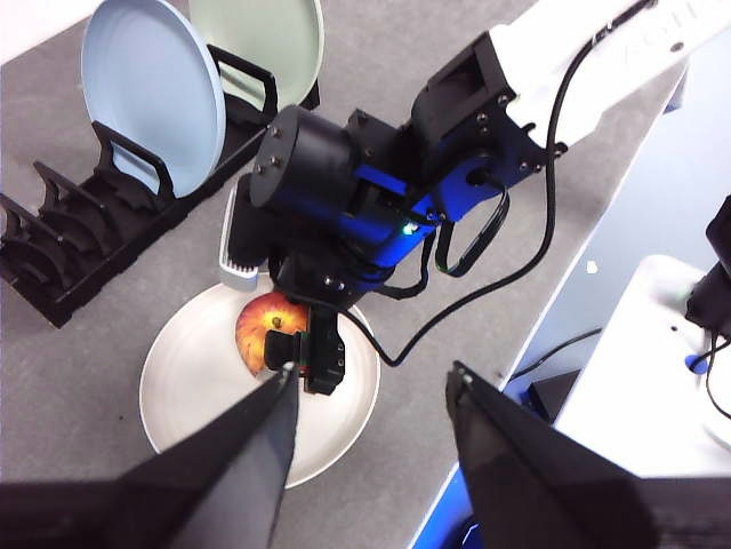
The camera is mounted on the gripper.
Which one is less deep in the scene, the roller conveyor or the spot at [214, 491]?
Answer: This image doesn't seem to have a roller conveyor in it.
Where in the image do you see the blue plate, and how far from the camera (in inches)?
Answer: [150, 86], 21.5 in
how far is it the spot at [343, 154] to the black rack at [69, 263]
Use inches.
Answer: 14.1 in
